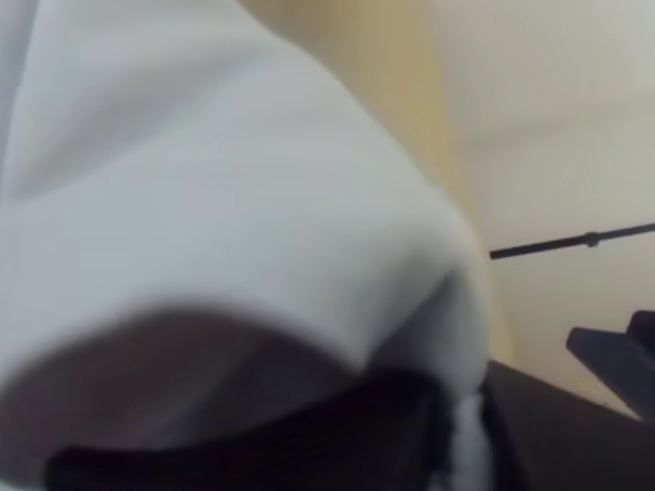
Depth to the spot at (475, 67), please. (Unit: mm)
approximately 1538 millimeters

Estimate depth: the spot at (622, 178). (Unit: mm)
approximately 1432 millimeters

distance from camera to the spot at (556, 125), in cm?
approximately 147.4 centimeters

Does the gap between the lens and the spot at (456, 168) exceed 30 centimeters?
yes

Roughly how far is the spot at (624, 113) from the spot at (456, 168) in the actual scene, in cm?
approximately 117.7 centimeters

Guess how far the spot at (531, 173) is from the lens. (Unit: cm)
approximately 155.3 centimeters

